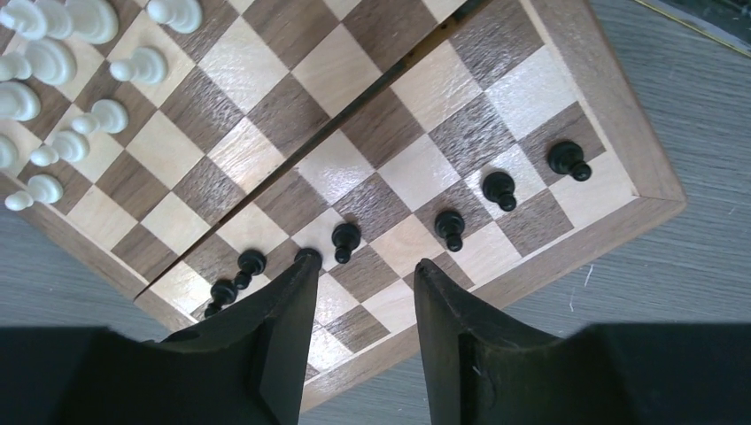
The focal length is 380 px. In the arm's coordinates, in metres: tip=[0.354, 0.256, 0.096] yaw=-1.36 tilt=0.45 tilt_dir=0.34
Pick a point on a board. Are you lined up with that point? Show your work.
Board: at (517, 86)
Where the gripper would land: (370, 207)
Offset right in the picture ≈ 0.065 m
Offset up in the picture ≈ 0.061 m
Picture right, in the arm's axes = (cos(yaw), sin(yaw)) = (cos(-1.36), sin(-1.36)) = (0.209, -0.978)
Picture up, in the arm's axes = (-sin(yaw), cos(yaw)) = (0.978, 0.209)
Move = offset right · picture right + offset up · picture up = 0.065 · (0.209, -0.978) + 0.061 · (0.978, 0.209) = (0.073, -0.051) m
New position = tip + move = (0.354, 0.256) + (0.073, -0.051) = (0.427, 0.205) m
Length of the move = √(0.073² + (-0.051)²) = 0.089 m
Lined up (within 0.02 m)? 0.089 ≥ 0.02, so no
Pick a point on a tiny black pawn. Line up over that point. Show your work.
Tiny black pawn: at (345, 236)
Where the gripper would land: (370, 207)
Offset right in the picture ≈ -0.013 m
Offset up in the picture ≈ -0.015 m
Picture right, in the arm's axes = (cos(yaw), sin(yaw)) = (cos(-1.36), sin(-1.36)) = (0.209, -0.978)
Picture up, in the arm's axes = (-sin(yaw), cos(yaw)) = (0.978, 0.209)
Move = offset right · picture right + offset up · picture up = -0.013 · (0.209, -0.978) + (-0.015) · (0.978, 0.209) = (-0.017, 0.010) m
New position = tip + move = (0.354, 0.256) + (-0.017, 0.010) = (0.337, 0.266) m
Length of the move = √((-0.017)² + 0.010²) = 0.01972 m
Already lined up (within 0.02 m)? 0.01972 < 0.02, so yes
